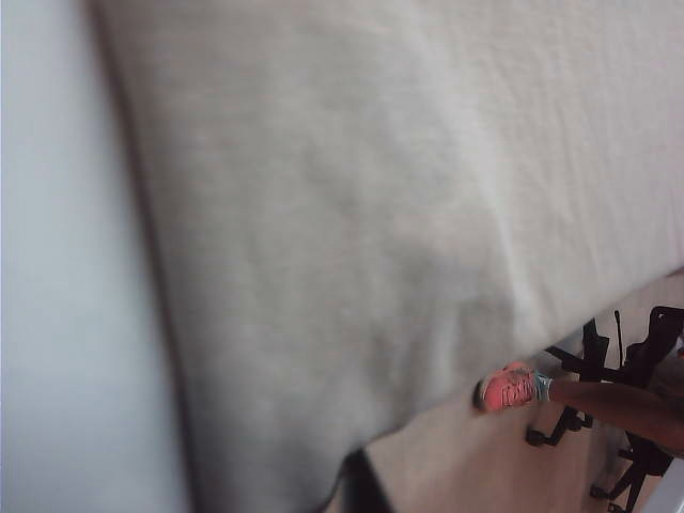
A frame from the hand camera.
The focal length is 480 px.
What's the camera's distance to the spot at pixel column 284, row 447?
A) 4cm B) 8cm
B) 8cm
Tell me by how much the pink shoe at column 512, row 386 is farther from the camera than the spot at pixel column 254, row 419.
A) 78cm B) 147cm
B) 147cm
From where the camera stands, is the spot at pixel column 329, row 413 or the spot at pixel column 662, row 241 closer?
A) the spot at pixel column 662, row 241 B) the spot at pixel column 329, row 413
B) the spot at pixel column 329, row 413
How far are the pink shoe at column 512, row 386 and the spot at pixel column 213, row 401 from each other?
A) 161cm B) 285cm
A) 161cm
